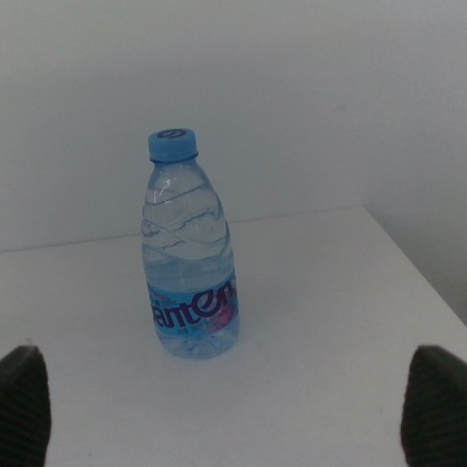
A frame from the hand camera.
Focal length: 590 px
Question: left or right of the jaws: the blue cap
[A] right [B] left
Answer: B

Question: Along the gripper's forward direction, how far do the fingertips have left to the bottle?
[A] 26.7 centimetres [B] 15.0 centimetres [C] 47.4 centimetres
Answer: A

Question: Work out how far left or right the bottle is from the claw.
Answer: left 1.4 centimetres

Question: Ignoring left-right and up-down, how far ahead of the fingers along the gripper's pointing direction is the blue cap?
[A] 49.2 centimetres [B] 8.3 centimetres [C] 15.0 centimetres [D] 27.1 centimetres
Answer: D

